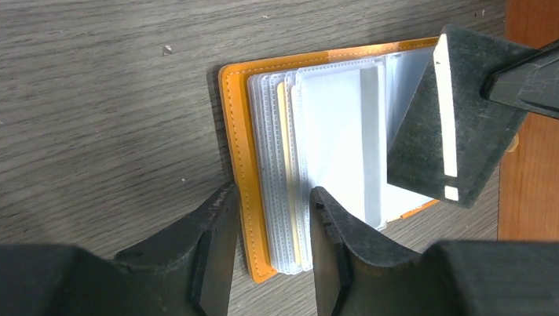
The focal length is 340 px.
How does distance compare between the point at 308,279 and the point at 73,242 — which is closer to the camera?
the point at 73,242

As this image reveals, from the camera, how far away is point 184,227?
0.306 ft

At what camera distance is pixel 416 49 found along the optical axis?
17.6 cm

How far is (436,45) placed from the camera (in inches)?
6.25

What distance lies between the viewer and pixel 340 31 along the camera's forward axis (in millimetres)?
166

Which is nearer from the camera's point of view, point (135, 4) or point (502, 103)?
point (135, 4)

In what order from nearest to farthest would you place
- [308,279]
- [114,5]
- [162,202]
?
[114,5] < [162,202] < [308,279]

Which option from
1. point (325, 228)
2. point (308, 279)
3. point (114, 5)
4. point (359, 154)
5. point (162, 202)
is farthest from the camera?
point (308, 279)

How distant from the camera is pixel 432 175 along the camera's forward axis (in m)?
0.176

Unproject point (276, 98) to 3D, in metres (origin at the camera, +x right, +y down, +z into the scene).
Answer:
(-0.001, -0.024, 0.135)

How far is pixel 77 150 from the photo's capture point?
0.391 ft

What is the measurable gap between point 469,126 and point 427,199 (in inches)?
2.31

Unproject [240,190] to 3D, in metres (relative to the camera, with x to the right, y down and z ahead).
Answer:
(-0.017, 0.014, 0.149)

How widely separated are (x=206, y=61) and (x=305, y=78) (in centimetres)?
4.1

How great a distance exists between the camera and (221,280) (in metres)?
0.103

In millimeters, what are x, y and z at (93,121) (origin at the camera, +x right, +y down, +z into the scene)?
(-66, -13, 120)

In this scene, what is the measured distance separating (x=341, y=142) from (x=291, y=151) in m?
0.029

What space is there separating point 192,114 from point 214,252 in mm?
65

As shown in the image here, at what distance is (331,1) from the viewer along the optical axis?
160 mm

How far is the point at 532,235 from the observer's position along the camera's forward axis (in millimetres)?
269

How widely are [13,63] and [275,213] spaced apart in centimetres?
10.9

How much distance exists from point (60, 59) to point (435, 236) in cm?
24.7

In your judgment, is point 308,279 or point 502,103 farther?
point 308,279
